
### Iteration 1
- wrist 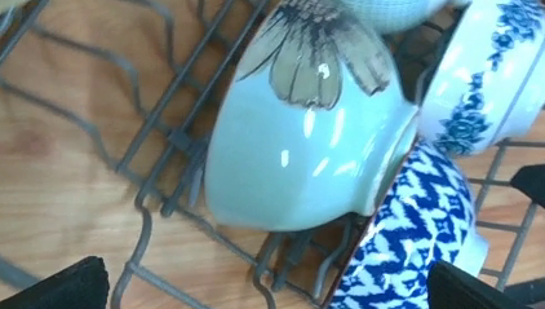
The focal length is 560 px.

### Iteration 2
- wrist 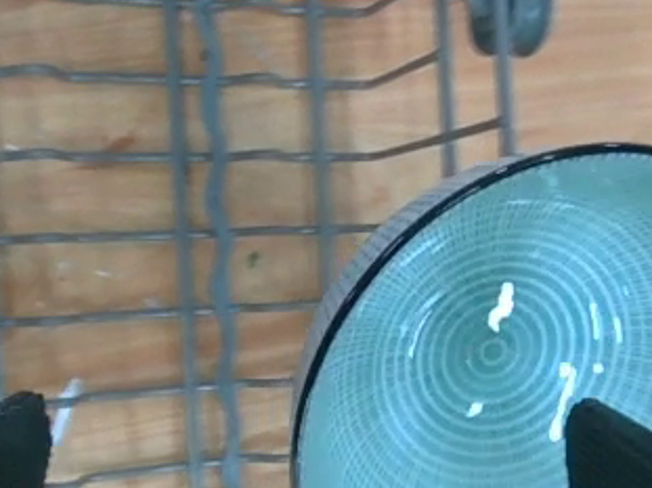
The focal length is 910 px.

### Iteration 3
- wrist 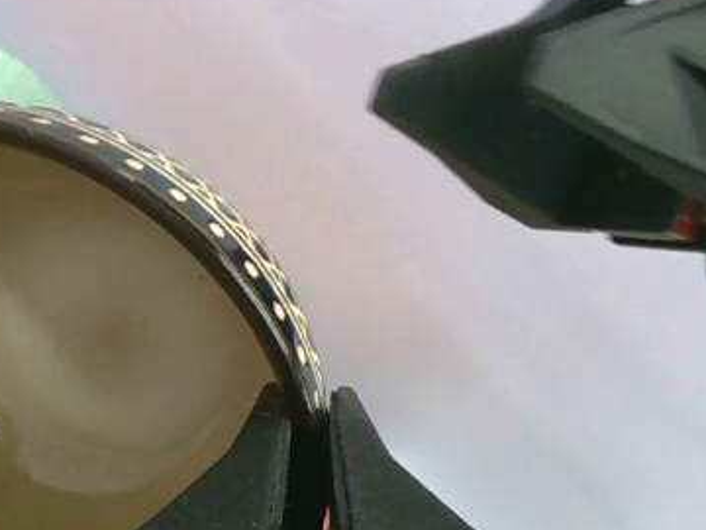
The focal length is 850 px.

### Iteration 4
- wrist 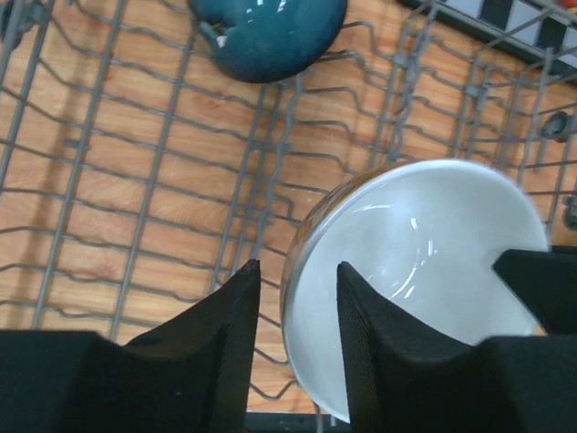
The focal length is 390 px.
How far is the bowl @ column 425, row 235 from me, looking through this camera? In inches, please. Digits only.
7.6

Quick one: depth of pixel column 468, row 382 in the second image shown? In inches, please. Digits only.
7.7

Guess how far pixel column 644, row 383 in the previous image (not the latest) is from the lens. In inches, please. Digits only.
28.2

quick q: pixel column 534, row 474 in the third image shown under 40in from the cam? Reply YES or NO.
YES

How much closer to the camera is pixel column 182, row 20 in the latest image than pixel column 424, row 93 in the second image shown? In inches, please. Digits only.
2.3

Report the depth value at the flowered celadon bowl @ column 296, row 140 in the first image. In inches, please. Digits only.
8.6

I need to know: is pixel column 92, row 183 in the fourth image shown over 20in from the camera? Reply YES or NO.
NO

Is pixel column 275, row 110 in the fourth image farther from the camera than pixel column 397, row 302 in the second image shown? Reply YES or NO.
YES

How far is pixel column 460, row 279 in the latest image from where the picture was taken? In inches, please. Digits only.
7.4

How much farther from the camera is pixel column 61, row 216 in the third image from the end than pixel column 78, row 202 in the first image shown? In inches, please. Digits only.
2.6

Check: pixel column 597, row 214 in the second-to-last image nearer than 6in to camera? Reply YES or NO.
NO

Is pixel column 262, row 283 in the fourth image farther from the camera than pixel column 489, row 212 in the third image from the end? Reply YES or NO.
YES

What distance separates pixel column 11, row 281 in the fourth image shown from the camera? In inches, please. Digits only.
12.2

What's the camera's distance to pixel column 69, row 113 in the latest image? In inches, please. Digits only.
12.4

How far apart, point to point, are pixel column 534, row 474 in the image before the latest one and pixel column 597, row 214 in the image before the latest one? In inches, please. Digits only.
21.8

